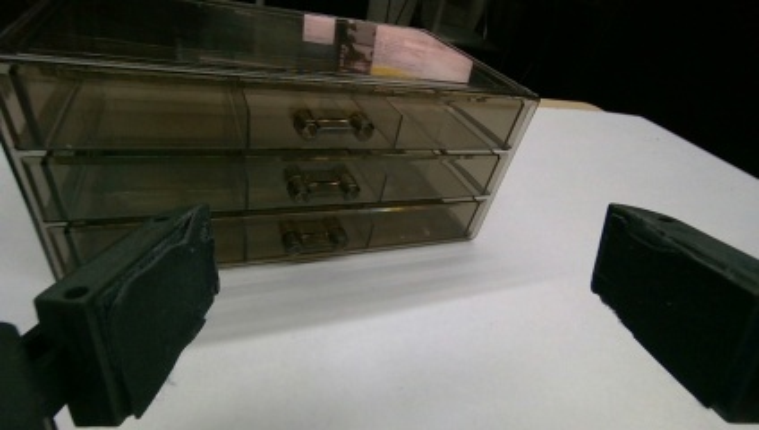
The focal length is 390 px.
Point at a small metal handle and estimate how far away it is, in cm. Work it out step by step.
Position in the image: (308, 183)
Edge pixels: (287, 183), (357, 183)
Size in the image = 357 - 287 = 70 px
Actual size ~ 3.4 cm
Distance from the camera = focal length * actual size / size in the image = 390 * 3.4 / 70 = 18.9 cm
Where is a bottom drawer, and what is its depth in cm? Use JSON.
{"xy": [260, 237], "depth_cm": 20.2}
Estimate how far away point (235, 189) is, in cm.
17.9
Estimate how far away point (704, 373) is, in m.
0.067
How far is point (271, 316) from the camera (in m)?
0.188
